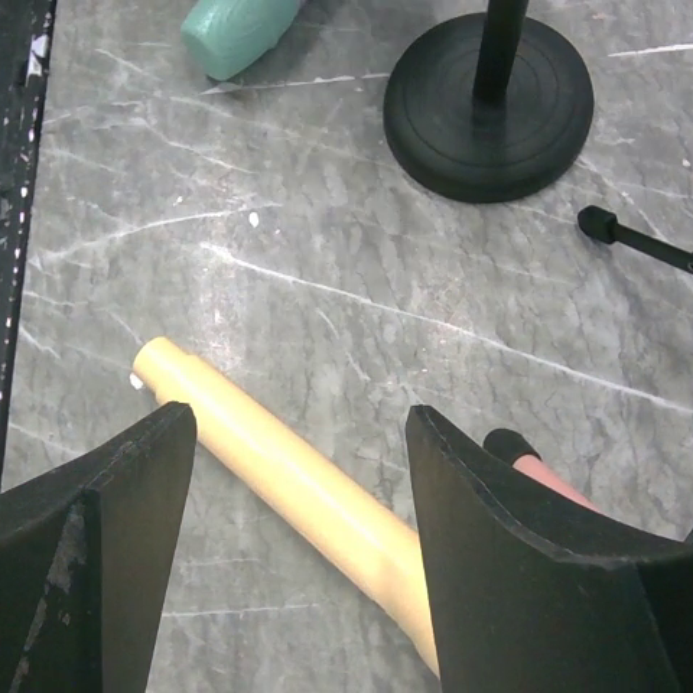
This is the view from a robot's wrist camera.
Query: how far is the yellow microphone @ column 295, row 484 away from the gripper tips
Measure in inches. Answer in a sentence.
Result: The Euclidean distance from the gripper fingertips to the yellow microphone @ column 295, row 484 is 5.3 inches.
